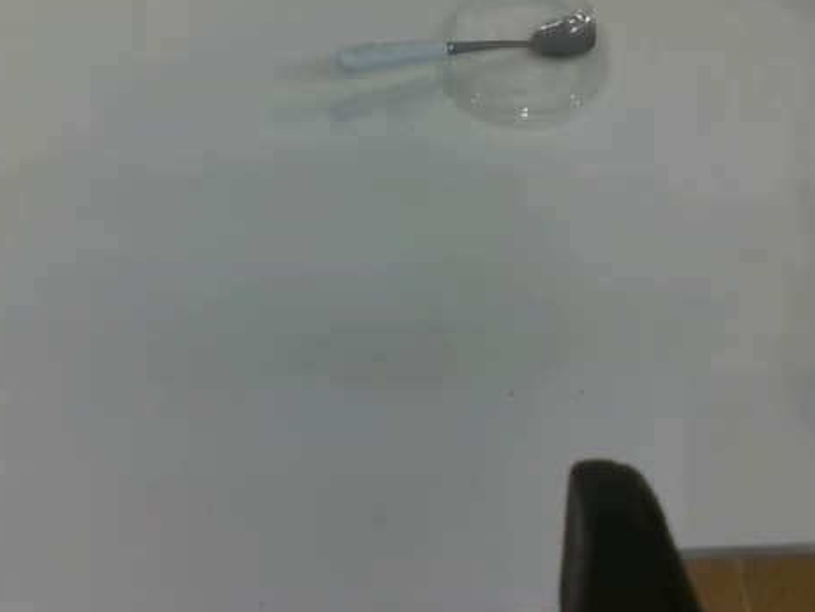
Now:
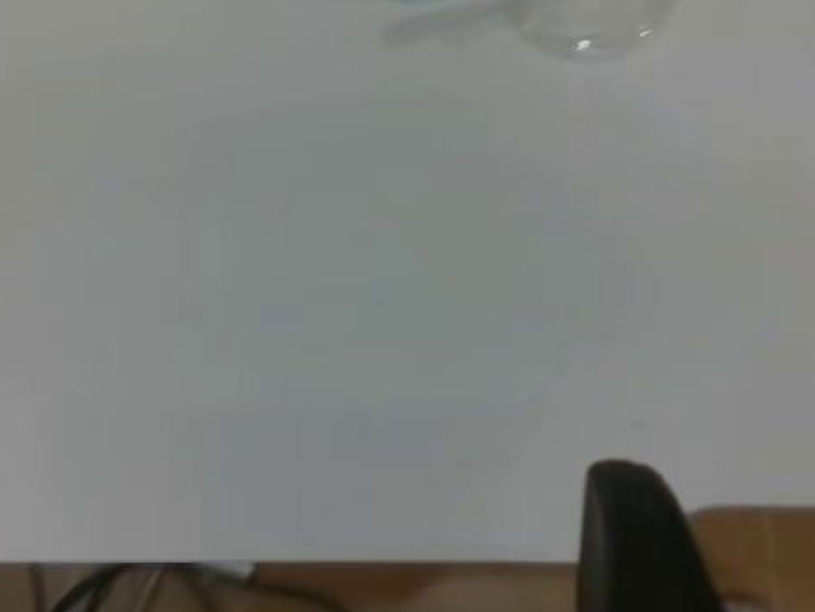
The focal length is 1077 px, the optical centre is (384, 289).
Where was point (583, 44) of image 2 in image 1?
[522, 114]
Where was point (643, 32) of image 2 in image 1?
[577, 101]
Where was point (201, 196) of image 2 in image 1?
[148, 267]
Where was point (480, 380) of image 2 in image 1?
[438, 435]
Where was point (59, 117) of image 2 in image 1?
[4, 198]
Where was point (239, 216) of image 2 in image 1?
[186, 285]
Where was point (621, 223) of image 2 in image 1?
[571, 275]
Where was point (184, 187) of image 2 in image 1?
[130, 260]
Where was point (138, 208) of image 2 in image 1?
[83, 282]
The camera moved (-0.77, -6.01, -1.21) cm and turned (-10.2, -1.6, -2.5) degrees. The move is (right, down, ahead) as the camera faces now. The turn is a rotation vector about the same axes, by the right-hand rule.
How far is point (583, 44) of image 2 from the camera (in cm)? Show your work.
Same point in image 1: (522, 114)
Lens distortion: small
With the camera's turn undone = (522, 114) rotated by (10.2, 1.6, 2.5) degrees = (572, -85)
Shift in y = -85 - 44 = -129 px
Pixels from centre = -85 - 289 = -374 px
Depth = (focal length · move down - pixels from centre · move ahead) / shift = (1077 · (-6.01) - (-374) · (-1.21)) / (-129) = (-6472.77 - 452.54) / (-129) = -6925.31 / (-129) = 53.7 cm
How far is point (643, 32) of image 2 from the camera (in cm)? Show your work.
Same point in image 1: (577, 101)
Lens distortion: small
With the camera's turn undone = (577, 101) rotated by (10.2, 1.6, 2.5) degrees = (631, -97)
Shift in y = -97 - 32 = -129 px
Pixels from centre = -97 - 289 = -386 px
Depth = (focal length · move down - pixels from centre · move ahead) / shift = (1077 · (-6.01) - (-386) · (-1.21)) / (-129) = (-6472.77 - 467.06) / (-129) = -6939.83 / (-129) = 53.8 cm
